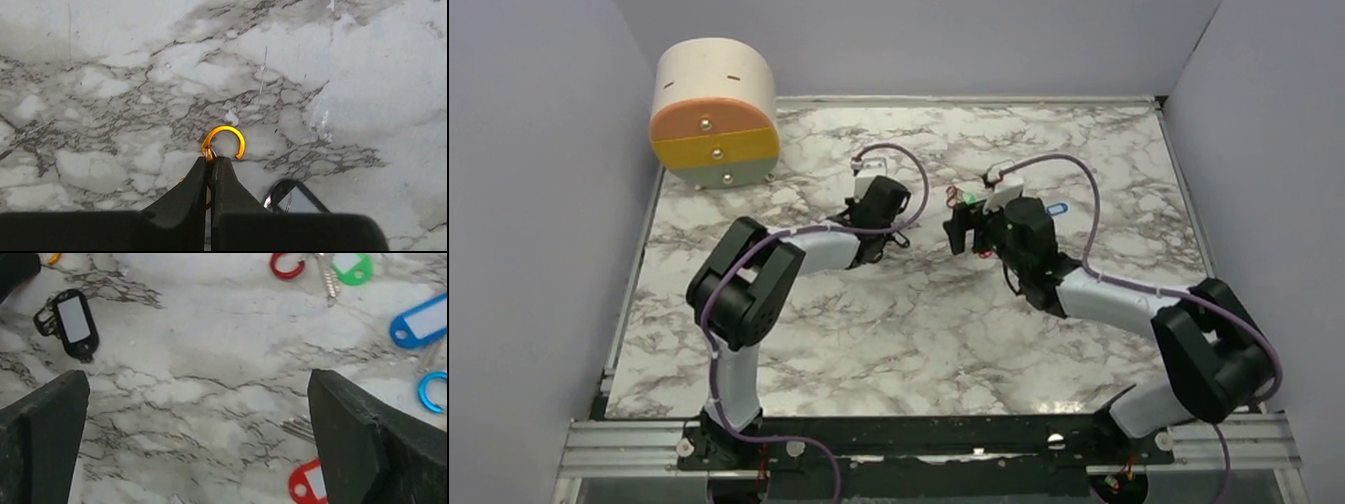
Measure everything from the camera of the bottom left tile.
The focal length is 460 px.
gripper lateral delta to the red key near [308, 484] = Right by 5 centimetres
sideways offset of the blue key near [433, 319] from fingertips = Right by 13 centimetres
sideways move to the green key near [351, 264] = Right by 9 centimetres
